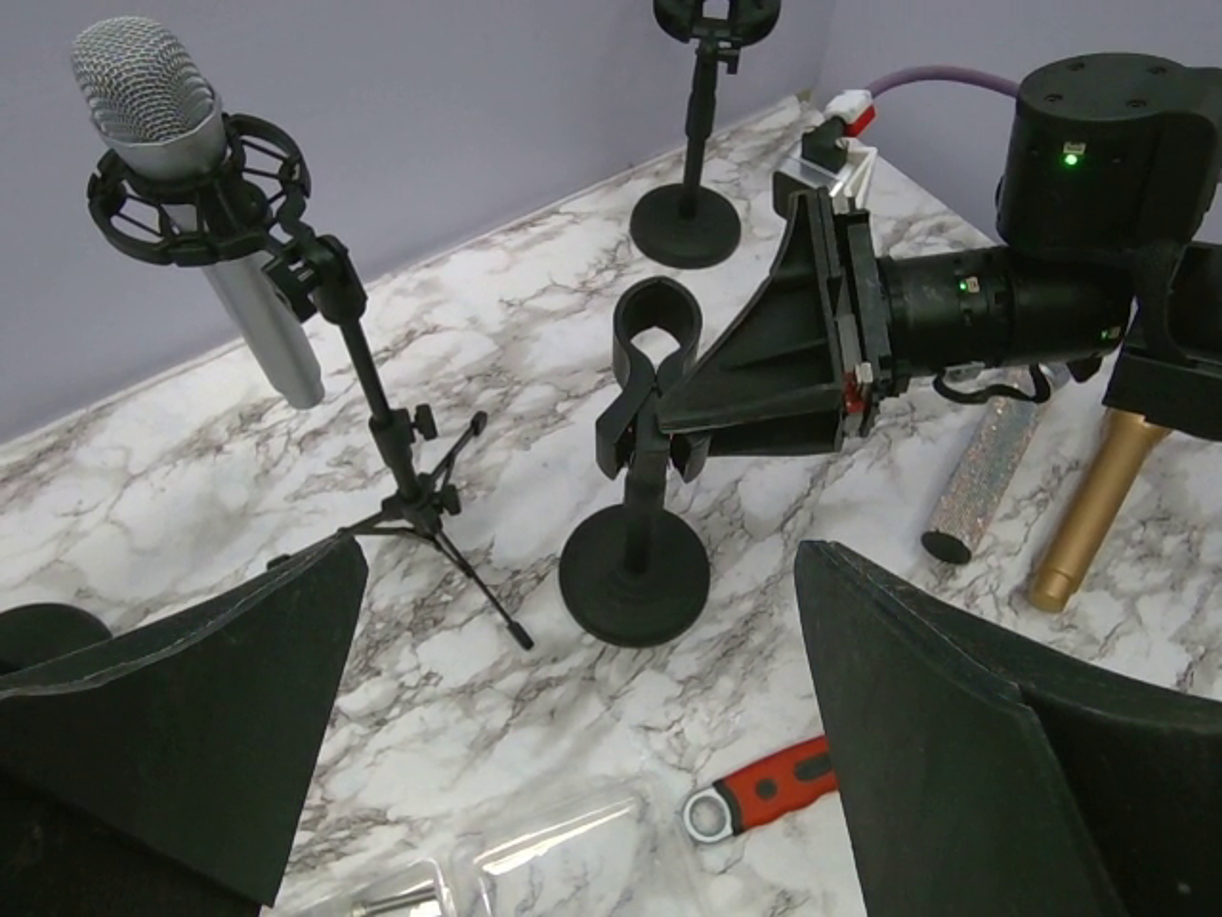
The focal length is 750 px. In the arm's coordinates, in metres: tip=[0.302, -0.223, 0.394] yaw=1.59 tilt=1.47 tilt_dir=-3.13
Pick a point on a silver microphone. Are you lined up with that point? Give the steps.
Silver microphone: pixel (155, 109)
Spot straight below the gripper: (581, 836)
Gap right in the image ≈ -0.173 m
Gap up in the image ≈ 0.213 m
Image right, in the arm's axes = (cos(yaw), sin(yaw)) = (cos(1.59), sin(1.59)) = (-0.019, 1.000)
Image up, in the arm's axes = (-sin(yaw), cos(yaw)) = (-1.000, -0.019)
Move = gap right * image right + gap up * image up = -0.173 * (-0.019, 1.000) + 0.213 * (-1.000, -0.019) = (-0.210, -0.177) m
Goal = tip + move = (0.302, -0.223) + (-0.210, -0.177) = (0.092, -0.400) m
Length of the move = sqrt((-0.210)^2 + (-0.177)^2) = 0.275 m
Lined up (within 0.02 m)? 0.275 >= 0.02, so no
